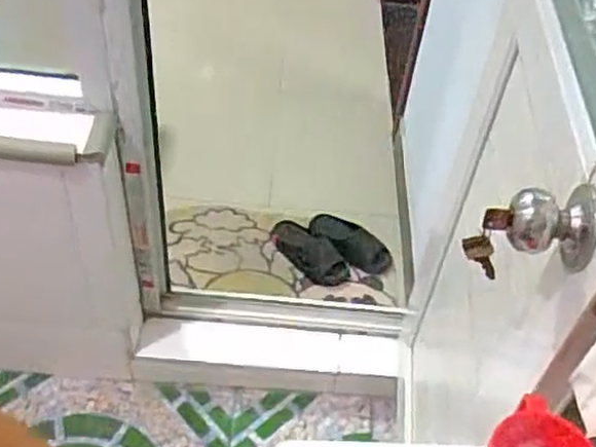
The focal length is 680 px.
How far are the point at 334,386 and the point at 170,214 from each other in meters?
0.708

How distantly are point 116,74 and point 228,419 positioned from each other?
753 millimetres

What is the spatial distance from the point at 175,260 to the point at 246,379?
0.465 meters

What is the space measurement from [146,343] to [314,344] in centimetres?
35.4

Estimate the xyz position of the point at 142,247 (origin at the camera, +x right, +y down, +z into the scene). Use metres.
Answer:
(-0.304, 0.046, 1.335)

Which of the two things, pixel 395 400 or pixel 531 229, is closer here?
pixel 531 229

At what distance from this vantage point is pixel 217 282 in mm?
1785

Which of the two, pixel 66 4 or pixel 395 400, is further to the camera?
pixel 395 400

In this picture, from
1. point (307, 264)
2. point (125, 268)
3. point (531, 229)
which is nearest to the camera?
point (531, 229)

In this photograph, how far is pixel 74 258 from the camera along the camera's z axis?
1363 mm

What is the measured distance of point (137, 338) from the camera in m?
1.442

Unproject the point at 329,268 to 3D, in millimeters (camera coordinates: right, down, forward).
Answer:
(83, 119, 1799)

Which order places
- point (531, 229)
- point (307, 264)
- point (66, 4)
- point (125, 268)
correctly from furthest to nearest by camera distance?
point (307, 264)
point (125, 268)
point (66, 4)
point (531, 229)

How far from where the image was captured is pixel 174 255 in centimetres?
181.5

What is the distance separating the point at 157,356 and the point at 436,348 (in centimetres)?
57.7

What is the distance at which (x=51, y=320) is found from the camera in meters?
1.427

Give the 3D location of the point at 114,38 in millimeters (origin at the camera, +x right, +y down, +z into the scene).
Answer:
(-289, -291, 1077)

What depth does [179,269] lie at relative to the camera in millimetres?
1801

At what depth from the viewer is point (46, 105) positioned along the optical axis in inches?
42.87

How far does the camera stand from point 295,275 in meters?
1.790

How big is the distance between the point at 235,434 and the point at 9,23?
888 mm

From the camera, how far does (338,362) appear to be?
142.1cm

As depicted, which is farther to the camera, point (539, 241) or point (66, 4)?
point (66, 4)
